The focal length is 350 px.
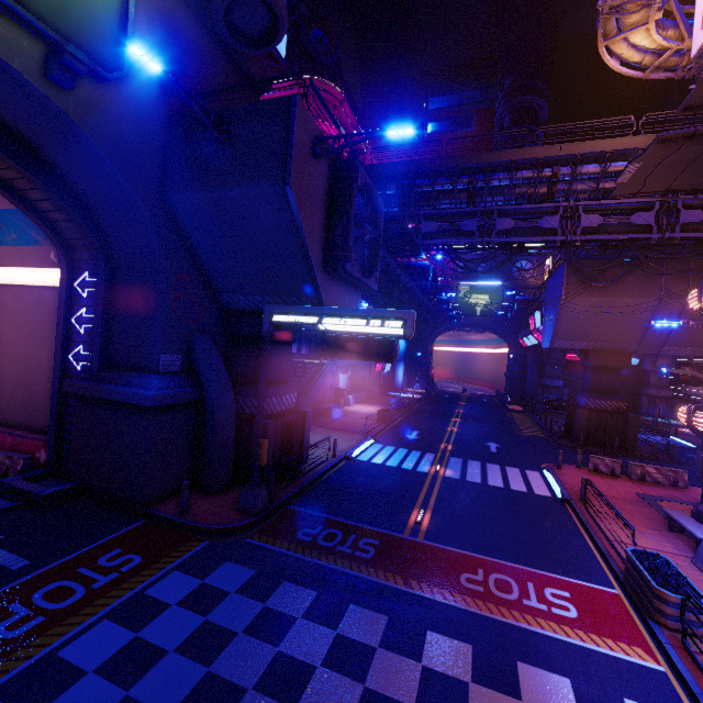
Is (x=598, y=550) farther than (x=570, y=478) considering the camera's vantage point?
No

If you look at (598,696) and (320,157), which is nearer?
(598,696)

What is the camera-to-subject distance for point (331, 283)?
13734 mm

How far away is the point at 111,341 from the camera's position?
1326 cm

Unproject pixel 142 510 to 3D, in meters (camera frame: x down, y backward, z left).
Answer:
(5.32, -11.79, 7.02)

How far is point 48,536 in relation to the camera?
33.4 ft

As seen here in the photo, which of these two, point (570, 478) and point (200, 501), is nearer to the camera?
point (200, 501)

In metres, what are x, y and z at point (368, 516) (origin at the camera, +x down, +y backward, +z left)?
(6.11, -12.98, -0.63)

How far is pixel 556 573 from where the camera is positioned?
10383 millimetres

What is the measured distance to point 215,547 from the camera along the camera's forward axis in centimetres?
1031

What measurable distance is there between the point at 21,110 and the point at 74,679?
13.2m

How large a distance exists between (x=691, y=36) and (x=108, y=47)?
27584 mm

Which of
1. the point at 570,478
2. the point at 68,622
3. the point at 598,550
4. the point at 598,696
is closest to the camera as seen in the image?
the point at 598,696

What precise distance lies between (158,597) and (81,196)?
12500 millimetres

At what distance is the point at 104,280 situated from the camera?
1307cm

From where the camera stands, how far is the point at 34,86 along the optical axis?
28.2 ft

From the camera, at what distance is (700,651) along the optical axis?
7.22m

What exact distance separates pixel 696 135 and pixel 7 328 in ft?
86.0

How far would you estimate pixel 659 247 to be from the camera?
70.6 feet

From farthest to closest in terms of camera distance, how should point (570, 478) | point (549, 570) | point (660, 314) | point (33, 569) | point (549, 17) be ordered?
1. point (549, 17)
2. point (660, 314)
3. point (570, 478)
4. point (549, 570)
5. point (33, 569)

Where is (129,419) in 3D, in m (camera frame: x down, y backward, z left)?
(2.36, -12.27, 7.77)

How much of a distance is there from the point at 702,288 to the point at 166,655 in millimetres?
19494

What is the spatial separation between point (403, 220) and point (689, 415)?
20.1 metres
